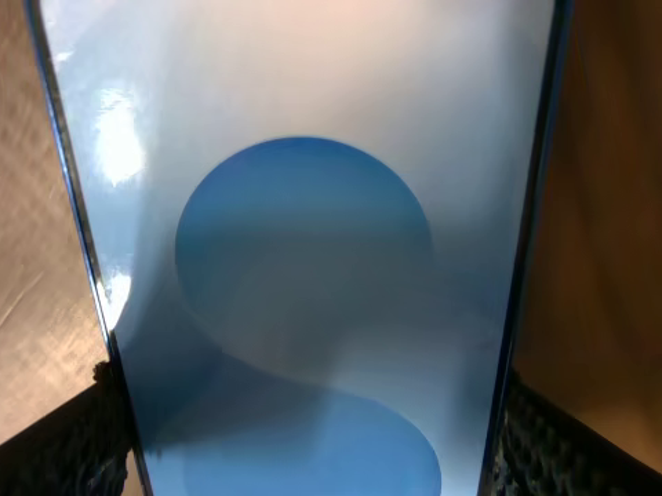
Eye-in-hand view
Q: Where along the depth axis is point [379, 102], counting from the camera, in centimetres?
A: It's roughly 7.0 centimetres from the lens.
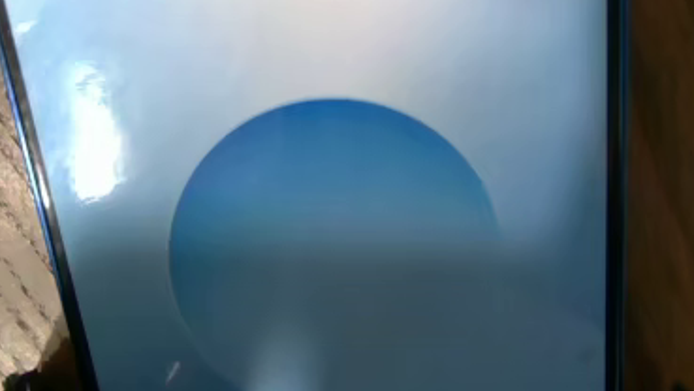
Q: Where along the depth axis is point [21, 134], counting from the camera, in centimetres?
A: It's roughly 7.8 centimetres from the lens.
